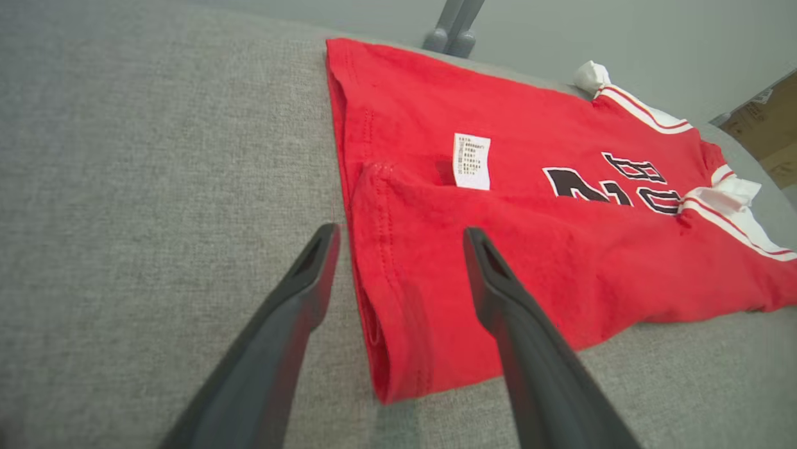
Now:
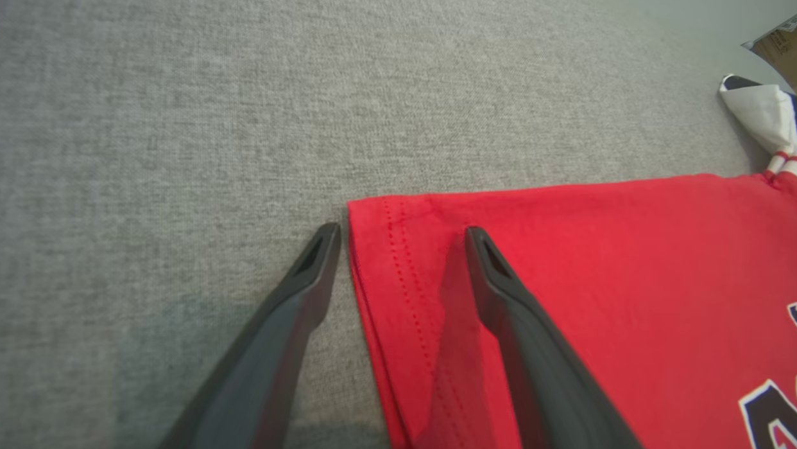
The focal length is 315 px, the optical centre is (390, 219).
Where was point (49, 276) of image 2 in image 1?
[205, 255]
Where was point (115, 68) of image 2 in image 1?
[241, 144]
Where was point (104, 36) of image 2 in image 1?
[233, 126]
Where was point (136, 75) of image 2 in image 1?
[252, 149]
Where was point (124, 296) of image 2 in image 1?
[244, 269]
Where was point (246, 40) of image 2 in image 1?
[313, 129]
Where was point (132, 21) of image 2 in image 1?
[249, 118]
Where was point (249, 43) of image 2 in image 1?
[315, 131]
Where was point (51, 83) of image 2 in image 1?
[205, 151]
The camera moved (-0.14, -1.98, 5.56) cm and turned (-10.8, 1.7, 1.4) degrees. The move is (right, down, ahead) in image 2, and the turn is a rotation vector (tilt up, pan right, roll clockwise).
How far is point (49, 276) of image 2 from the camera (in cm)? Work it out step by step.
In image 1: (205, 255)
Lens distortion: too large to triangulate
Estimated depth ≈ 6.5 cm
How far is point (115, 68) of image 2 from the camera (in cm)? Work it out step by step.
In image 1: (241, 144)
Lens distortion: too large to triangulate
Estimated depth ≈ 8.4 cm
